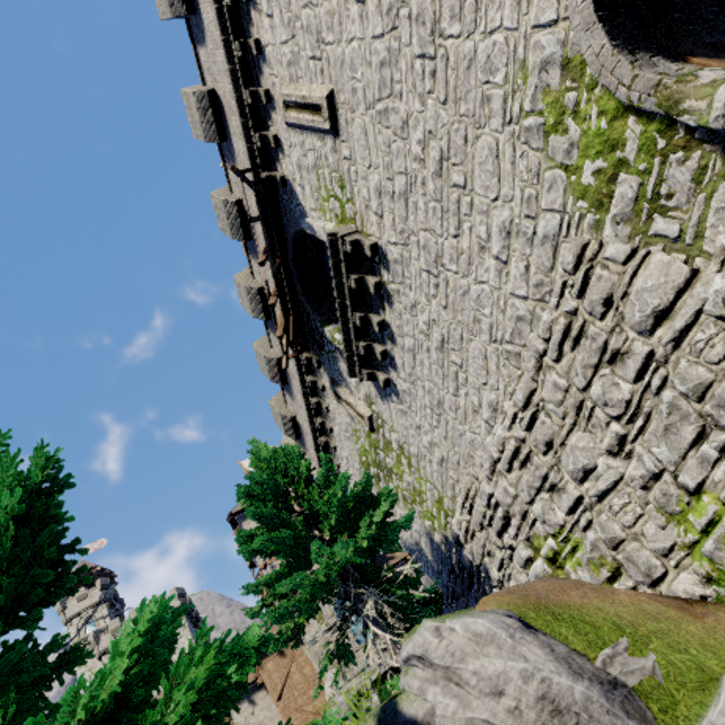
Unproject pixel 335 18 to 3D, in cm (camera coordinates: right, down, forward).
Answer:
(-51, -618, 986)

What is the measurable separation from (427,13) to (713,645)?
8917 mm

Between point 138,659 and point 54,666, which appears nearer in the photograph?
point 138,659

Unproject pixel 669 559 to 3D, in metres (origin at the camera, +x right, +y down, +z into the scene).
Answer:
(4.03, 2.62, 6.44)

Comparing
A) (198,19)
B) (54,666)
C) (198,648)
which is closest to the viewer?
(198,648)

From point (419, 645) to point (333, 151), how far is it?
10016mm

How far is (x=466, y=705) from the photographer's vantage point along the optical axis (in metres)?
5.08

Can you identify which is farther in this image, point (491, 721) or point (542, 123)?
point (542, 123)

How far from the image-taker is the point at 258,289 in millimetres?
18231

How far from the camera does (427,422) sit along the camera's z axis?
12.6 m

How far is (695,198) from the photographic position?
563cm

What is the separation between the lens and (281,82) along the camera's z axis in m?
12.5

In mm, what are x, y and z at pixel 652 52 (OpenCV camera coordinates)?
(3119, -3291, 5874)

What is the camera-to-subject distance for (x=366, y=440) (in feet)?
54.5

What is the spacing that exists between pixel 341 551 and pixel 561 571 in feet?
14.0

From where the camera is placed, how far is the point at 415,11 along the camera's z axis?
26.7ft

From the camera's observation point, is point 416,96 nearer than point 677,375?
No

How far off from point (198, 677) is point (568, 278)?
6.83 metres

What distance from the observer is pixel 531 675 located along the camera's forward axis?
4.60 meters

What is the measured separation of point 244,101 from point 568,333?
36.0 ft

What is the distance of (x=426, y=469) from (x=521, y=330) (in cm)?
623

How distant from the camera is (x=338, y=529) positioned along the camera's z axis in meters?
12.6

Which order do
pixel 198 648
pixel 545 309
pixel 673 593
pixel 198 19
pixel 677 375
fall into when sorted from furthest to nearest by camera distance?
pixel 198 19 → pixel 545 309 → pixel 673 593 → pixel 677 375 → pixel 198 648
